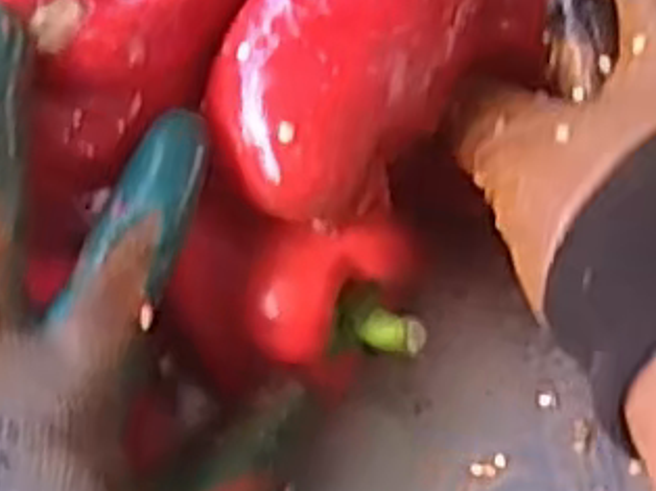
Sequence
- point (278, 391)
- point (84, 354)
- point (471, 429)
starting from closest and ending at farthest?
point (84, 354) < point (278, 391) < point (471, 429)

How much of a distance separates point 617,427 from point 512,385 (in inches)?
3.14

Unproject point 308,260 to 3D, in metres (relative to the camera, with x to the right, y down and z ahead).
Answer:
(-0.006, 0.004, 0.365)

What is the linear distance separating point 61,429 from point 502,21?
0.189m

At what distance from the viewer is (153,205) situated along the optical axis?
33.5 centimetres

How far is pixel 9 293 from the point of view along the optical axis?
32.2 cm

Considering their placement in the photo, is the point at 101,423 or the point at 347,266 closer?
the point at 101,423

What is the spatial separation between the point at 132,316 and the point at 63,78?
68 mm

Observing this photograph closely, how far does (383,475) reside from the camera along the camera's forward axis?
421 millimetres

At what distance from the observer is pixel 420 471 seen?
42.0cm

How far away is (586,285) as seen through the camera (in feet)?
1.125

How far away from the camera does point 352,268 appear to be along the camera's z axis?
0.374m

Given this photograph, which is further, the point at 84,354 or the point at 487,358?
the point at 487,358

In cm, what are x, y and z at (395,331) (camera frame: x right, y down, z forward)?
(2.0, 2.5, 36.4)

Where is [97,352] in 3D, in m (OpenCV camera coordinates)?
(-0.061, 0.028, 0.327)

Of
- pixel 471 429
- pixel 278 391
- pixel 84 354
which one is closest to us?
pixel 84 354

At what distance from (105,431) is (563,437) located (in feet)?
0.534

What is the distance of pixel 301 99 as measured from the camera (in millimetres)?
344

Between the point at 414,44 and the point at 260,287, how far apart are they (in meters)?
0.086

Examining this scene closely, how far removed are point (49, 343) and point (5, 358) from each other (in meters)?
0.012

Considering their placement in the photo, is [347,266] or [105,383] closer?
[105,383]

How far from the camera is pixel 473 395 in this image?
0.426m

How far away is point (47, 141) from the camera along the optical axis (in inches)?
13.24
